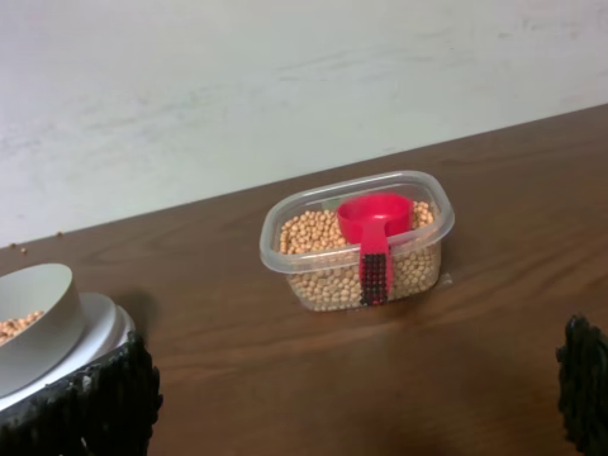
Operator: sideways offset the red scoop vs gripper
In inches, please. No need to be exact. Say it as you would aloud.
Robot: Right: one inch
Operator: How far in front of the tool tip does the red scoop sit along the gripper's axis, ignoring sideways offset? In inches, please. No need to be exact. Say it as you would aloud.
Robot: Eight inches
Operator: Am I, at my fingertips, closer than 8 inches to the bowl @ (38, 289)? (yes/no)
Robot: No
